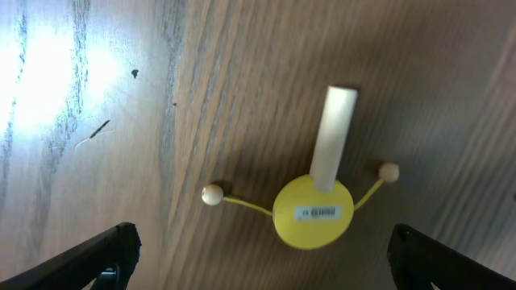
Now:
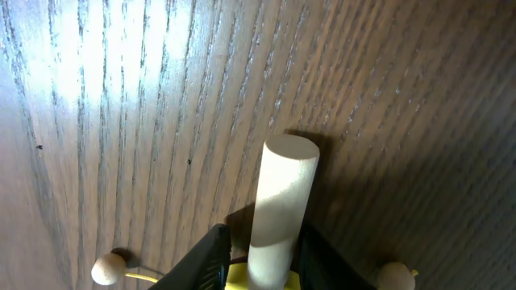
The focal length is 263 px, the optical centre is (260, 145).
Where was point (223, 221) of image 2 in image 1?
[292, 149]
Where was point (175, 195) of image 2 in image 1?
[263, 133]
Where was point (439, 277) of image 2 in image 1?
[408, 173]
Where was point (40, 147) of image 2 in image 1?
[175, 104]
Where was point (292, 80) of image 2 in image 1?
[335, 58]
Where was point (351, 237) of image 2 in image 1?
[363, 151]
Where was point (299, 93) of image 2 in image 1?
[338, 65]
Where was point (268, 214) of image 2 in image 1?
[331, 128]
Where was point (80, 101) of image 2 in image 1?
[212, 71]
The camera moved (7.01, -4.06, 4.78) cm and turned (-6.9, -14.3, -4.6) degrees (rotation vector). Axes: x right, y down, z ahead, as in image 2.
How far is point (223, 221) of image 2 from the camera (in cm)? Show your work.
Match in image 1: (292, 149)
Lens distortion: small
Without the rotation = (292, 149) rotated by (6.9, 14.3, 4.6) degrees = (363, 122)
Parallax in x = 363 - 223 = 140 px
Pixels from centre = 363 - 260 = 103 px
Depth = (focal length · move right - pixels from centre · move ahead) / parallax = (263 · 7.01 - 103 · 4.78) / 140 = (1843.63 - 492.34) / 140 = 1351.29 / 140 = 9.7 cm
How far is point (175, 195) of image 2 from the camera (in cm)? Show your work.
Match in image 1: (263, 133)
Lens distortion: small
Without the rotation = (263, 133) rotated by (6.9, 14.3, 4.6) degrees = (333, 103)
Parallax in x = 333 - 175 = 158 px
Pixels from centre = 333 - 260 = 73 px
Depth = (focal length · move right - pixels from centre · move ahead) / parallax = (263 · 7.01 - 73 · 4.78) / 158 = (1843.63 - 348.94) / 158 = 1494.69 / 158 = 9.5 cm
